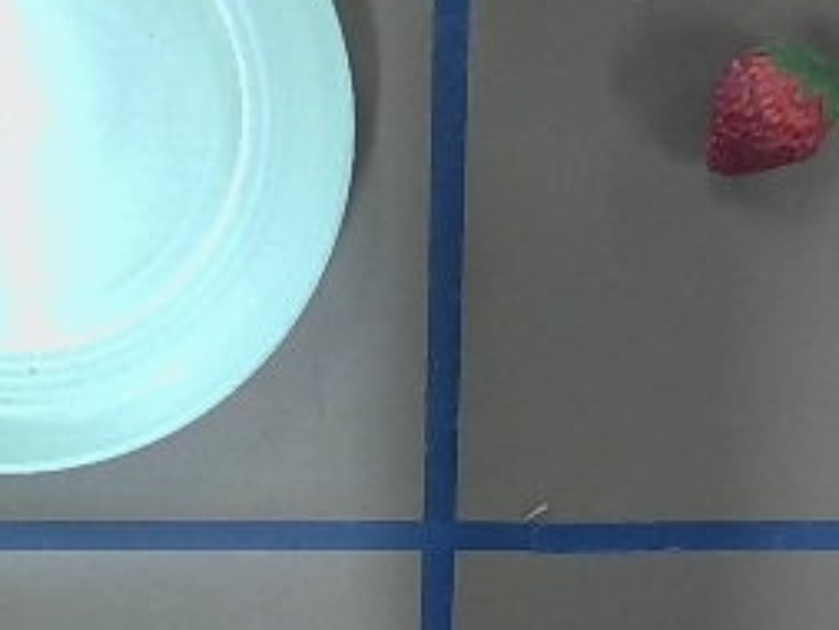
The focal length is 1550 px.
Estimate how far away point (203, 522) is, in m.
0.475
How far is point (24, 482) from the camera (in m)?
0.473
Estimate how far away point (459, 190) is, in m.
0.439
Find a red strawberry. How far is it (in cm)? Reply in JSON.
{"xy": [774, 101], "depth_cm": 40.0}
